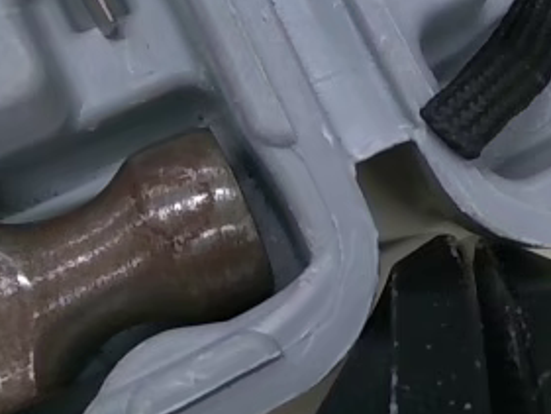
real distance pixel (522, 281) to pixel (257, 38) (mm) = 40
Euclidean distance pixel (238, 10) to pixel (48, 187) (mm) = 31
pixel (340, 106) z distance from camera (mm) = 86
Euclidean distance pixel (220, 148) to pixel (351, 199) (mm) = 16
